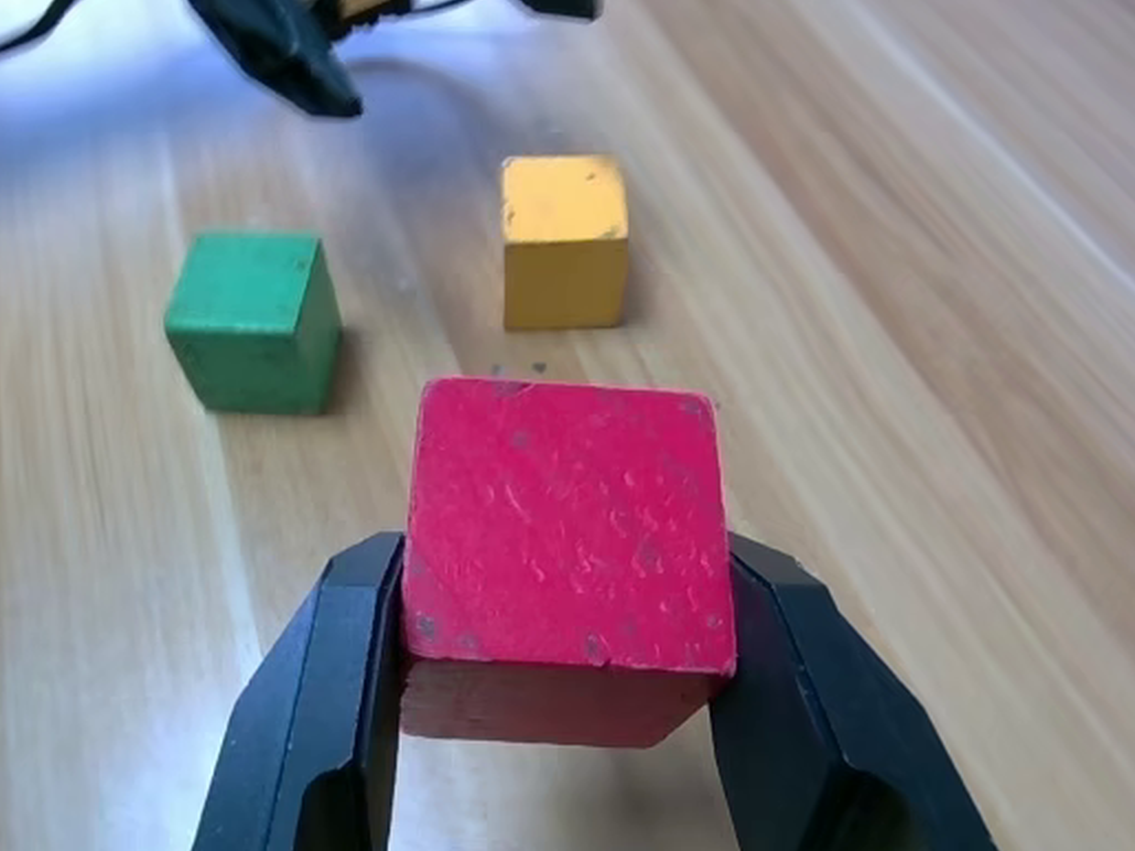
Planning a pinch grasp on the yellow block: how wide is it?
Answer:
3.5 cm
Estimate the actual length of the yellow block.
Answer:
5.2 cm
